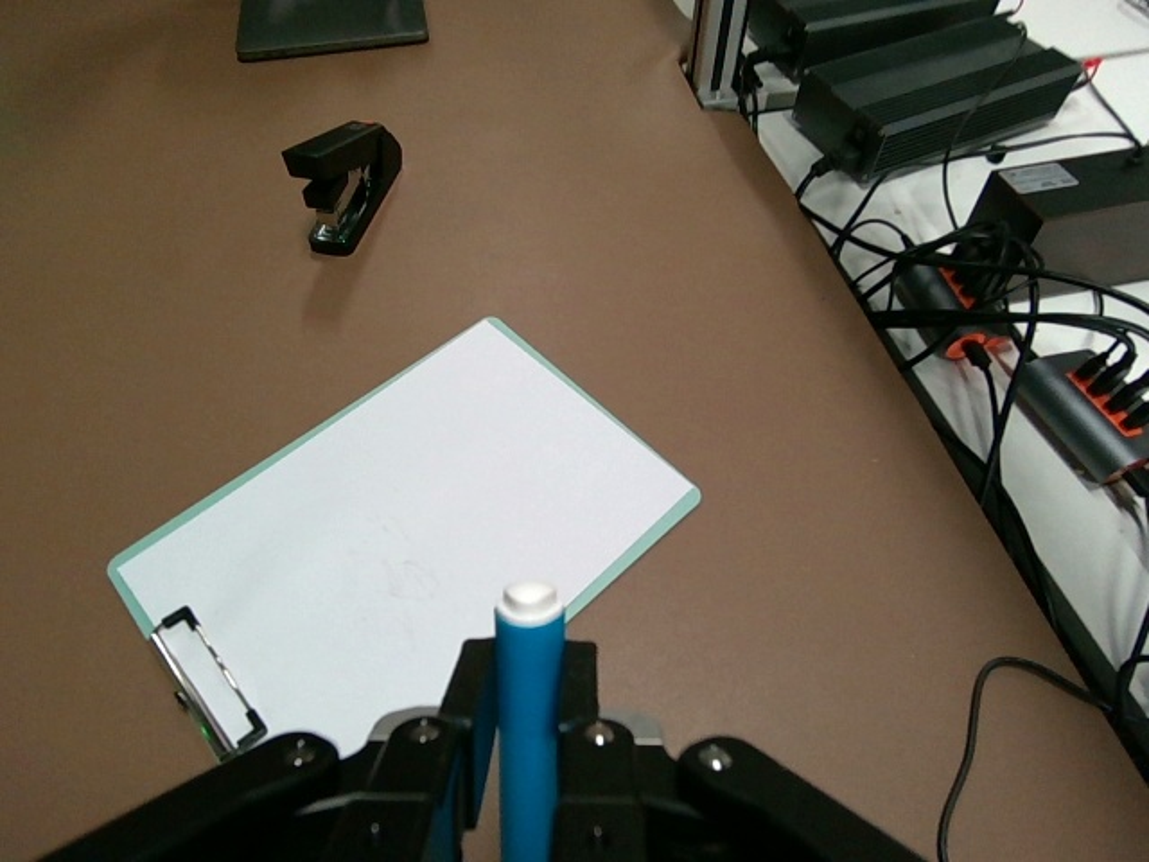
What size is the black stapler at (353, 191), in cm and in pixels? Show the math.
True size ~ 8.2 cm
Endpoints: (335, 130), (365, 230)
Size in pixels = sqrt((365 - 335)**2 + (230 - 130)**2) = 104 px
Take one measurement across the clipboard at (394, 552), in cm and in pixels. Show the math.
True size ~ 30.9 cm
Endpoints: (175, 694), (609, 415)
Size in pixels = sqrt((609 - 175)**2 + (694 - 415)**2) = 516 px
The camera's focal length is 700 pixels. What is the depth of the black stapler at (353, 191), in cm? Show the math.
Depth = focal length * true size / size in pixels = 700 * 8.2 / 104 = 55.2 cm
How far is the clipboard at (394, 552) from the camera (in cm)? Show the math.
Depth = focal length * true size / size in pixels = 700 * 30.9 / 516 = 41.9 cm
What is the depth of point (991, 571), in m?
0.424
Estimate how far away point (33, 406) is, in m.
0.498
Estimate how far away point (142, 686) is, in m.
0.386
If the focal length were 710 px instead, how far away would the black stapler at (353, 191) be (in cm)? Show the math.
Depth = focal length * true size / size in pixels = 710 * 8.2 / 104 = 56.0 cm
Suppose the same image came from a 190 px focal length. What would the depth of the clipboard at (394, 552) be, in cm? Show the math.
Depth = focal length * true size / size in pixels = 190 * 30.9 / 516 = 11.4 cm
